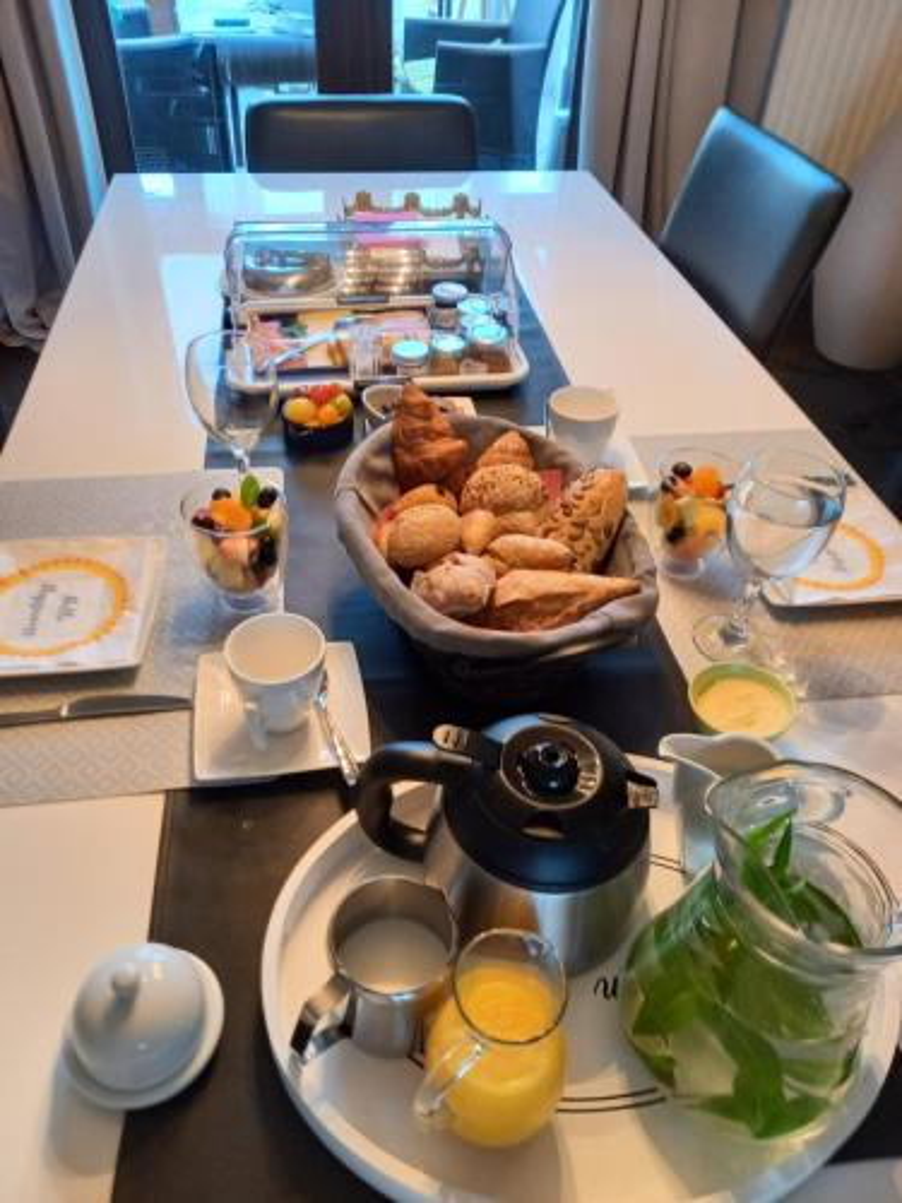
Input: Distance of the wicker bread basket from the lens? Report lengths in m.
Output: 1.037 m
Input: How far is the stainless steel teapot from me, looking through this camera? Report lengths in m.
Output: 0.875 m
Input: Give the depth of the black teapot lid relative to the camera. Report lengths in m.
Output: 0.879 m
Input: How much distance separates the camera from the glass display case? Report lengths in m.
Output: 1.786 m
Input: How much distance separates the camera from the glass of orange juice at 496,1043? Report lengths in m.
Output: 0.802 m
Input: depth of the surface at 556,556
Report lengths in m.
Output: 1.134 m
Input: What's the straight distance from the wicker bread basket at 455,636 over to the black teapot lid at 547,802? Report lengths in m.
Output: 0.198 m
